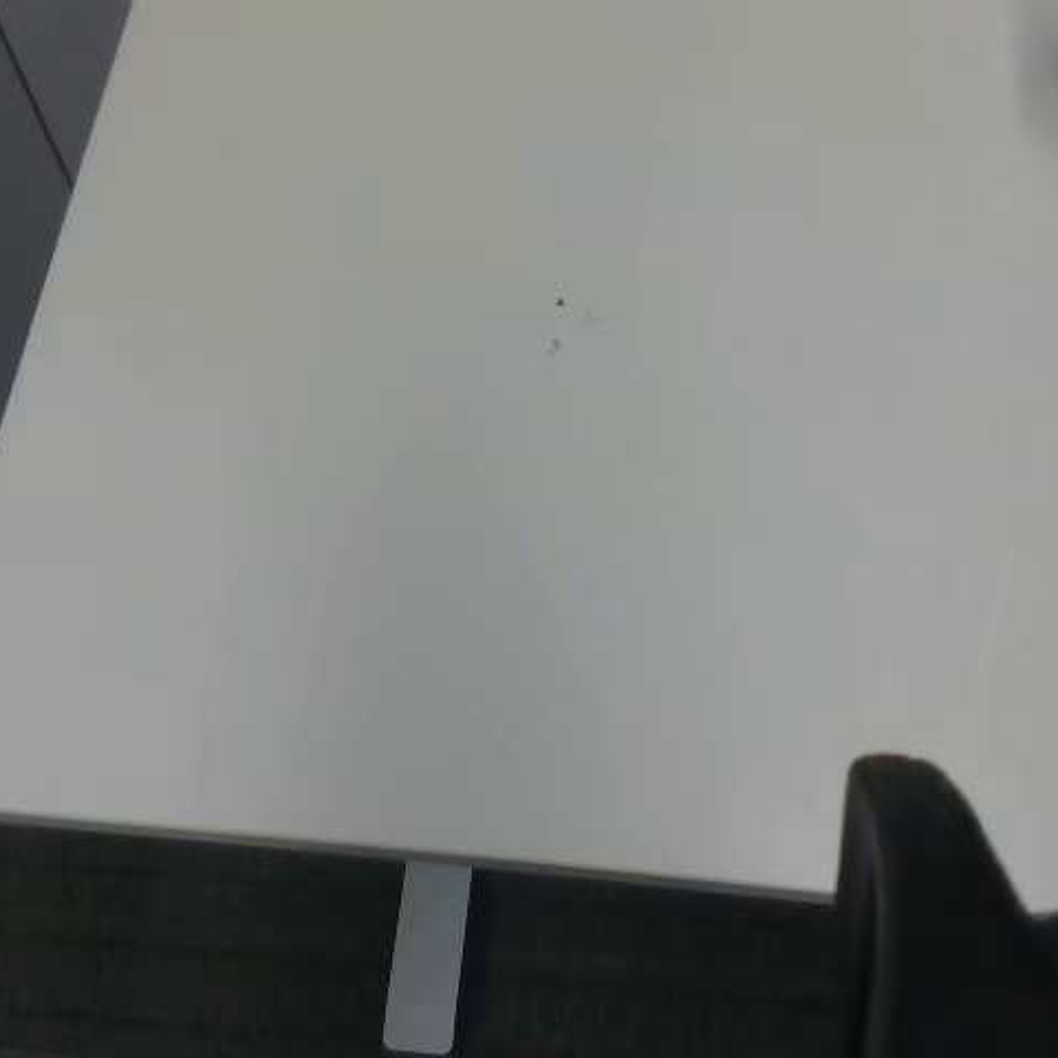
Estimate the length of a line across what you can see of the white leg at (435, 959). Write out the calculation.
Actual size ≈ 6.5 cm
Edge pixels: (392, 954), (460, 962)
Size in pixels = √((460 − 392)² + (962 − 954)²) = 68 px
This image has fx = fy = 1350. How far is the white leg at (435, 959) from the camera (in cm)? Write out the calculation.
Depth = focal length × actual size / size in pixels = 1350 × 6.5 / 68 = 129.0 cm
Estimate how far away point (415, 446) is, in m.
0.540
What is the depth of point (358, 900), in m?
1.332
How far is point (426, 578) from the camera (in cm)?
51.4
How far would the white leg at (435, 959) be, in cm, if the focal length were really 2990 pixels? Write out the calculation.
Depth = focal length × actual size / size in pixels = 2990 × 6.5 / 68 = 285.8 cm
